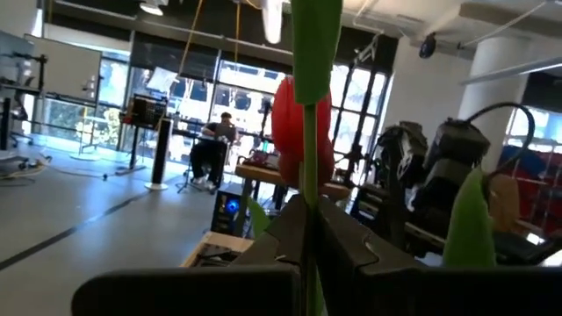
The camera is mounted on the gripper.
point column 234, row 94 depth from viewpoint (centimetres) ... 431.9
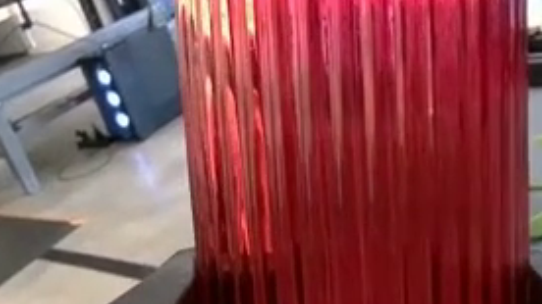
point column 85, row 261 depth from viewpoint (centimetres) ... 228.2
